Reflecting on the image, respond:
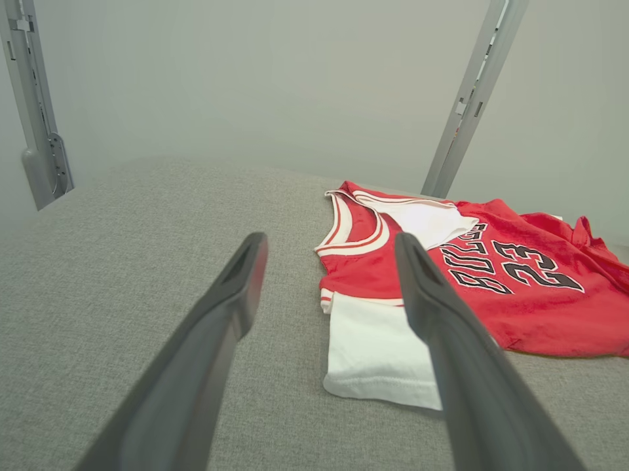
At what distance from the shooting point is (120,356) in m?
0.219

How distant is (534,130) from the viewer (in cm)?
75.2

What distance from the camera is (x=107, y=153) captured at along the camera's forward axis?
2.703ft

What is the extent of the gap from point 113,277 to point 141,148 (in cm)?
66.0

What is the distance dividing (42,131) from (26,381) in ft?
2.577

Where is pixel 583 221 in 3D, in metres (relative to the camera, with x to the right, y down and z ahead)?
(0.395, -0.021, 0.454)

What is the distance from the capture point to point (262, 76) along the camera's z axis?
0.713 meters

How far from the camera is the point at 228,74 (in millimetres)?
713

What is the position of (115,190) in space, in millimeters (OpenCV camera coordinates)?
(-250, -58, 398)

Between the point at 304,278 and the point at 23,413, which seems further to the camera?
the point at 304,278

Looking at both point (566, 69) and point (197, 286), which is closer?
point (197, 286)

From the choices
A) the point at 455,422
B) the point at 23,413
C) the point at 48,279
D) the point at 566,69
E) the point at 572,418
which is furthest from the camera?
the point at 566,69

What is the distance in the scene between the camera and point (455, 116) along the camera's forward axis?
745 mm

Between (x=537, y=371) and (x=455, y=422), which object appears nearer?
(x=455, y=422)

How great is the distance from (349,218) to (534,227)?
0.253m

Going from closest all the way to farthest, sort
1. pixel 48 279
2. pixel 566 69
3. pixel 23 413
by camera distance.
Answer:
pixel 23 413
pixel 48 279
pixel 566 69

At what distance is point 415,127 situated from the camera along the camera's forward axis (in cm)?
76.0

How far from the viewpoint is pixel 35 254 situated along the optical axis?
285 millimetres

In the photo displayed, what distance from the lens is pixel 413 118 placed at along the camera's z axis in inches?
29.46

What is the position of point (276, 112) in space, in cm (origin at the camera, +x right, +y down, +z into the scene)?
(-8.9, -29.5, 75.5)

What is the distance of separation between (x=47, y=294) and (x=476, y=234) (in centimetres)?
45.3

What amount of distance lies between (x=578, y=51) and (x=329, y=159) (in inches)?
23.56

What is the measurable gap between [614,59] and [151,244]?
0.983 meters
